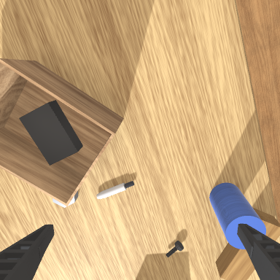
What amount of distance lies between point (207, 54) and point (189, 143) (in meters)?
0.092

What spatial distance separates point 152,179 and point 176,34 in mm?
157

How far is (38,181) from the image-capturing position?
0.222m

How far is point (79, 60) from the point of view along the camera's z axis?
9.48 inches

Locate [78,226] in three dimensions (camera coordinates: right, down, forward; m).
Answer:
(-0.077, 0.109, 0.299)

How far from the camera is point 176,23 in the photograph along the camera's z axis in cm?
22.7

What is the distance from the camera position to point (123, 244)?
303mm

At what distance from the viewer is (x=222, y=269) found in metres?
0.283

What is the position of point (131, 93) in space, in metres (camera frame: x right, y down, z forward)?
(-0.009, -0.048, 0.248)

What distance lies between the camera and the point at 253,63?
966mm

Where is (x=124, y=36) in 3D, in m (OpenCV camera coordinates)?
(-0.015, -0.102, 0.232)

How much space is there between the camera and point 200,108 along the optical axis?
9.79 inches

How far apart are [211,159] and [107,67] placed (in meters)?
0.150

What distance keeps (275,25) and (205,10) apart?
2.969 ft

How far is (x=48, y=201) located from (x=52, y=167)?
0.063m

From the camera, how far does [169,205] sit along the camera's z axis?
284mm

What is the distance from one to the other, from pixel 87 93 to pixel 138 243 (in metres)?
0.195

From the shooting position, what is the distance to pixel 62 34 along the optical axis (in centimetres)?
23.5
